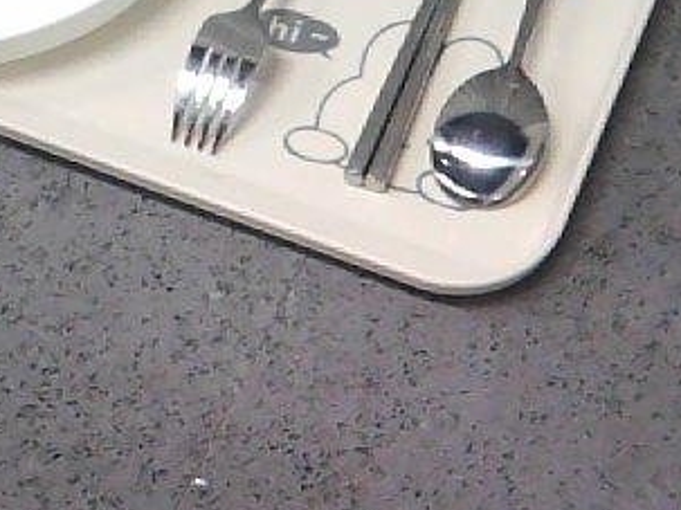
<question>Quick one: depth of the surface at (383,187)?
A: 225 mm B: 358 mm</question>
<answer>B</answer>
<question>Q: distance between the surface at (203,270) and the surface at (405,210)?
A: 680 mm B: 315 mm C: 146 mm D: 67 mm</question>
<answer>D</answer>
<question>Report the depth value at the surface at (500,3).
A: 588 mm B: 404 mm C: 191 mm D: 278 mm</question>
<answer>B</answer>
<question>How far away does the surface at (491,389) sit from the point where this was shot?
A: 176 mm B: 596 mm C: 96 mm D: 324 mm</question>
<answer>D</answer>
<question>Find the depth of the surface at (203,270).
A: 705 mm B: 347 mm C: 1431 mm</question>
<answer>B</answer>
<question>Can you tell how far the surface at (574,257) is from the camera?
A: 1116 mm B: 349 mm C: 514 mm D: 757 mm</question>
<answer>B</answer>
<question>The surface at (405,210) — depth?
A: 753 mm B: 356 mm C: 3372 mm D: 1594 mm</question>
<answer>B</answer>
